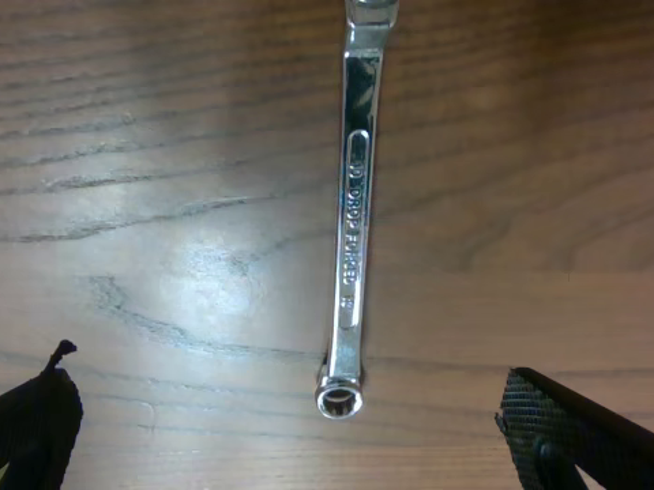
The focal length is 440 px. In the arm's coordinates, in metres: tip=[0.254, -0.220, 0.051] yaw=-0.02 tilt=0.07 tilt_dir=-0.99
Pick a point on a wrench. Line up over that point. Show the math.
Wrench: pixel (349, 301)
Spot straight below the gripper: (279, 255)
Error right in the image ≈ 0.024 m
Error up in the image ≈ -0.017 m
Image right, in the arm's axes = (cos(yaw), sin(yaw)) = (cos(-0.02), sin(-0.02)) = (1.000, -0.020)
Image up, in the arm's axes = (-sin(yaw), cos(yaw)) = (0.020, 1.000)
Move = error right × image right + error up × image up = 0.024 × (1.000, -0.020) + (-0.017) × (0.020, 1.000) = (0.024, -0.017) m
Goal = tip + move = (0.254, -0.220) + (0.024, -0.017) = (0.278, -0.237) m
Length of the move = √(0.024² + (-0.017)²) = 0.029 m
Lined up already (within 0.02 m)? 0.029 ≥ 0.02, so no
